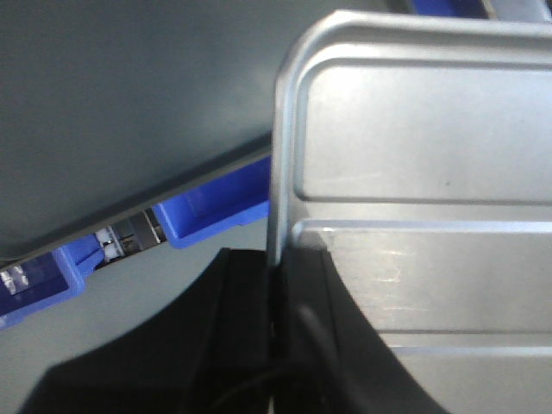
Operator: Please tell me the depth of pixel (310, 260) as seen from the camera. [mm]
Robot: roughly 101mm
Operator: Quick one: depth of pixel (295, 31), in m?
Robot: roughly 0.28m
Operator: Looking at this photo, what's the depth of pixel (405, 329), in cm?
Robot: roughly 14cm
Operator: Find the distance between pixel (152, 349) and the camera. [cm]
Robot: roughly 6cm
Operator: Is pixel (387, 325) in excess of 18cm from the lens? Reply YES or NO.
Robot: NO
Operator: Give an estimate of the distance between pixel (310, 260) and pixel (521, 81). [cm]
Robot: roughly 8cm
